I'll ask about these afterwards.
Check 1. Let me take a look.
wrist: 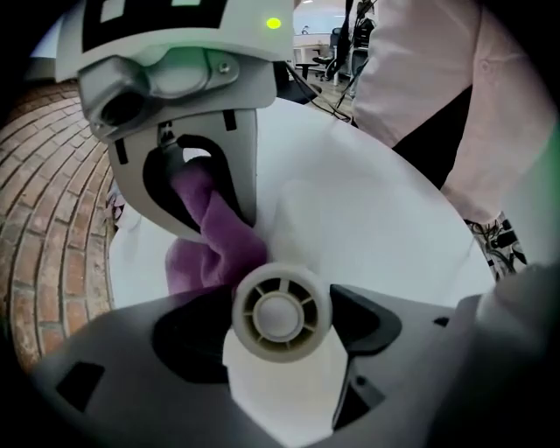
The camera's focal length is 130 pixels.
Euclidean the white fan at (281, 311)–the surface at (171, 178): 12 centimeters
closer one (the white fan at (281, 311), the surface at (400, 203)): the white fan at (281, 311)
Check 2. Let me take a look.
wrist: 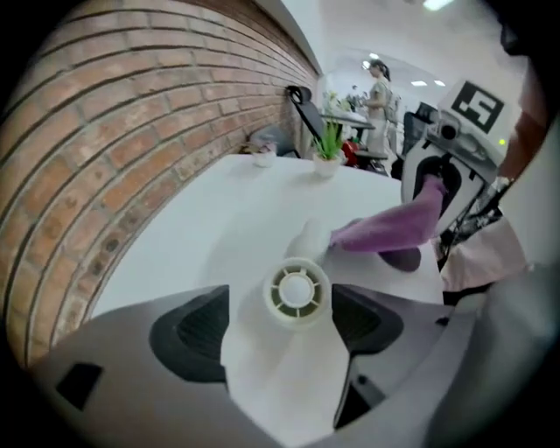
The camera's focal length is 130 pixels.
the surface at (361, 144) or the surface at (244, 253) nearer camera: the surface at (244, 253)
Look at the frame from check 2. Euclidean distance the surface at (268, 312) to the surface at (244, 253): 9 centimeters
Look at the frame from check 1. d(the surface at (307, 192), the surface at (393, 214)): 10 centimeters
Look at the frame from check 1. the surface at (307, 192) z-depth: 14 centimeters
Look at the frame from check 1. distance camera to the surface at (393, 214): 12 centimeters
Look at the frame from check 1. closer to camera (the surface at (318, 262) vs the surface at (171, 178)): the surface at (171, 178)
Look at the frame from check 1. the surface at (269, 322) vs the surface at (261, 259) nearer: the surface at (269, 322)
